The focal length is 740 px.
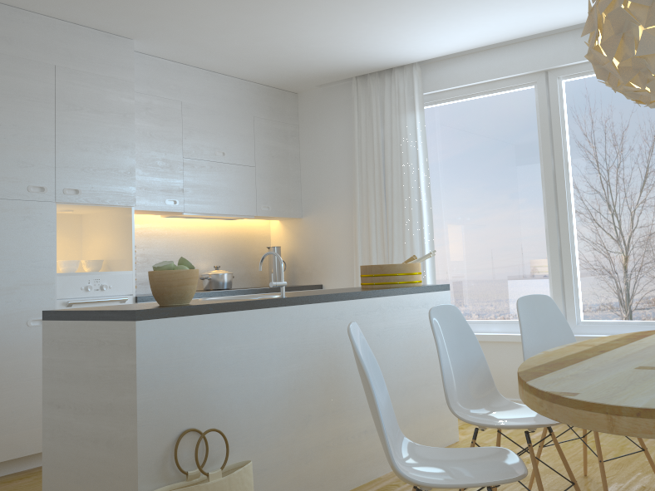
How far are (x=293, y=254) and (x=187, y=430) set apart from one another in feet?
12.9

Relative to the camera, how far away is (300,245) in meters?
6.67

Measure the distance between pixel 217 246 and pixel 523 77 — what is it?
2871 mm

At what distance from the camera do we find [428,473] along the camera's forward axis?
224 cm

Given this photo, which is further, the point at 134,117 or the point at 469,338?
the point at 134,117

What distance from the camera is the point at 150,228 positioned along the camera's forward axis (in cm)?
578

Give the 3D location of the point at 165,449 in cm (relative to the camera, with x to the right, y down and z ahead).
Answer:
(-60, 75, 278)

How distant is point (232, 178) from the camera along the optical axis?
5968 mm

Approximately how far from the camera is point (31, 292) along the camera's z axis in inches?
170

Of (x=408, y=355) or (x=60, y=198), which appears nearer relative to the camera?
(x=408, y=355)

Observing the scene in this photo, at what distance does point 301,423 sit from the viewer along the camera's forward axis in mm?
3401

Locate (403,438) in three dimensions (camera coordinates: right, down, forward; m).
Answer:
(0.25, 0.62, 2.44)

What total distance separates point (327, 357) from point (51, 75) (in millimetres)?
2484

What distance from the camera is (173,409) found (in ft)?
9.24

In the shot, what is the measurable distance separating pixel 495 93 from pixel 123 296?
3118mm

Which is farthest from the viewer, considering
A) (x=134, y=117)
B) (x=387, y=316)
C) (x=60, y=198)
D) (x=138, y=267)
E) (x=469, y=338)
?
(x=138, y=267)

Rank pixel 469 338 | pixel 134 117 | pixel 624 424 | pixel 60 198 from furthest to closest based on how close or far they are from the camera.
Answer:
pixel 134 117, pixel 60 198, pixel 469 338, pixel 624 424

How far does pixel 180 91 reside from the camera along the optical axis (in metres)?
5.57

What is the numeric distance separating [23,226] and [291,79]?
2.72m

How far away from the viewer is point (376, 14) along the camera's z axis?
467cm

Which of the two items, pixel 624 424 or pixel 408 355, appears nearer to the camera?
pixel 624 424

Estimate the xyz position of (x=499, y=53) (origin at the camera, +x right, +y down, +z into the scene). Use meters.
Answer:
(1.31, -1.46, 5.48)

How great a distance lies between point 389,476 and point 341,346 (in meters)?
0.76
